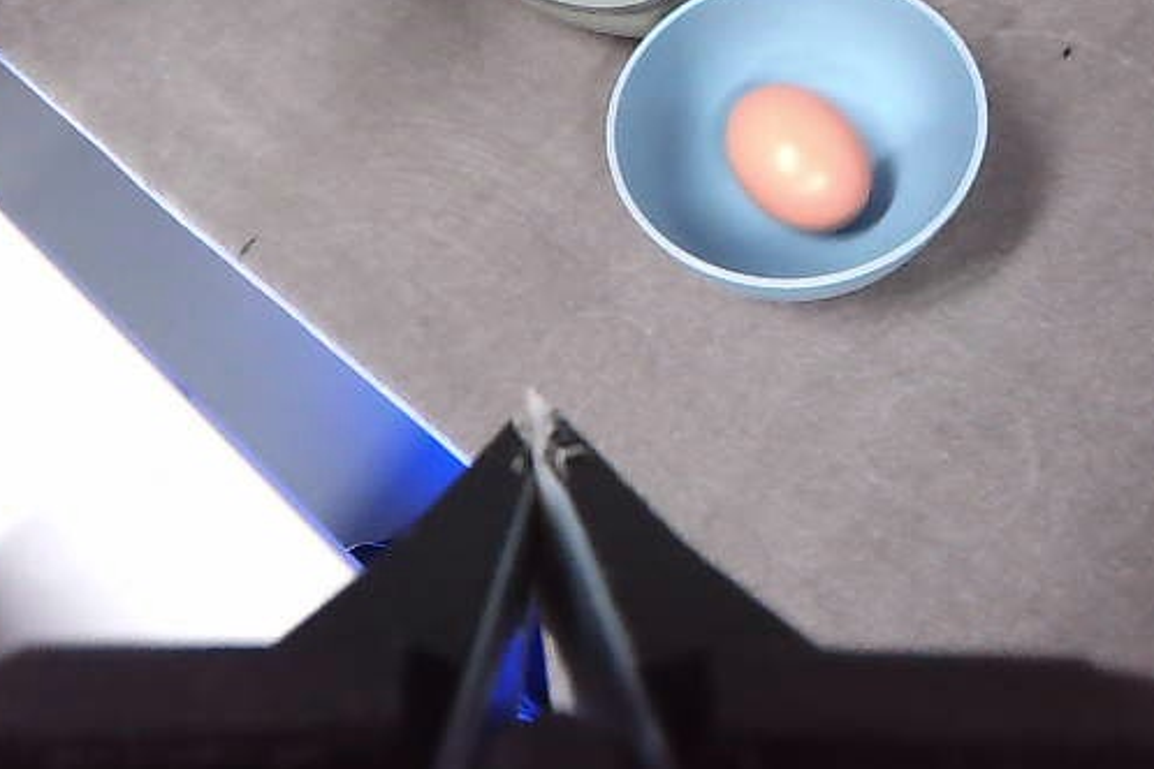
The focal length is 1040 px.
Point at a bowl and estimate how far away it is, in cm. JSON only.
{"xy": [842, 35], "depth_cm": 37.1}
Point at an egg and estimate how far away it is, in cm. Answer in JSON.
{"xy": [795, 154], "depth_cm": 35.2}
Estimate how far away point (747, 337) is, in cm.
37.0
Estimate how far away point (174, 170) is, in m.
0.461
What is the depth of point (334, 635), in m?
0.079
